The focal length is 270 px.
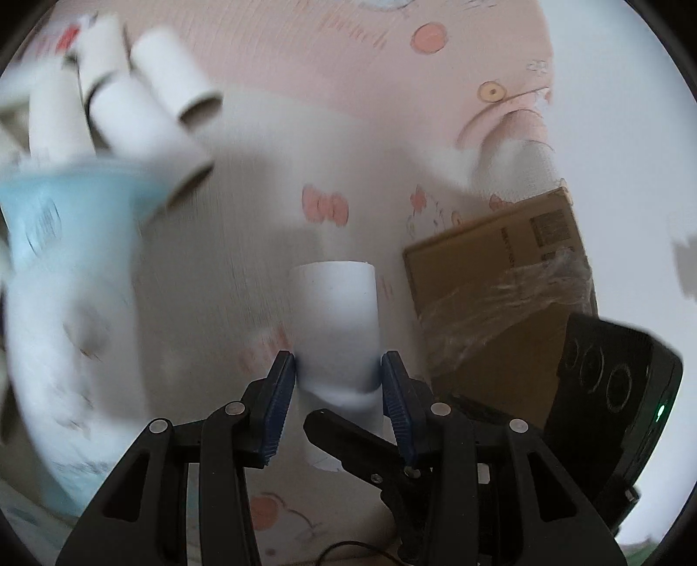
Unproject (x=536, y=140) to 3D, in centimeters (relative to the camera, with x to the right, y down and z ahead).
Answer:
(37.2, -28.8, 35.6)

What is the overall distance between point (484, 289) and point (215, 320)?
0.223 metres

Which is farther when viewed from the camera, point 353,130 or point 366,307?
point 353,130

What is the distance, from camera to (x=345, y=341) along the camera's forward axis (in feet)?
0.347

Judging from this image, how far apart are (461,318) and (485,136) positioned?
43.2 centimetres

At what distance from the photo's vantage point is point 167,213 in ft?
0.386

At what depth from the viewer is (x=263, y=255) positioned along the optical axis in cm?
15.8

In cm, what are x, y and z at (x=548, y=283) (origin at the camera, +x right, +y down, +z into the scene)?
(17.5, -0.5, 18.0)

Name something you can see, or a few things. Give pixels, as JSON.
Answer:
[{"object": "pink printed mat", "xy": [305, 52]}]

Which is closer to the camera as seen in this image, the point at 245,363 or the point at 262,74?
the point at 245,363

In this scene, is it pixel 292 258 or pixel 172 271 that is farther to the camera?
pixel 292 258

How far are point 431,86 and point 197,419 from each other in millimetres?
501

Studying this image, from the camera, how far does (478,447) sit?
0.062m

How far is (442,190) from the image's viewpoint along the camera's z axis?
15.28 inches

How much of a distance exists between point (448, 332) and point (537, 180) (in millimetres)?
385

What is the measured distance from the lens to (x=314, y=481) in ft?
0.474

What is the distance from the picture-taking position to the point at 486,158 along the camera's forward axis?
17.49 inches

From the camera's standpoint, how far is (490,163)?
441mm
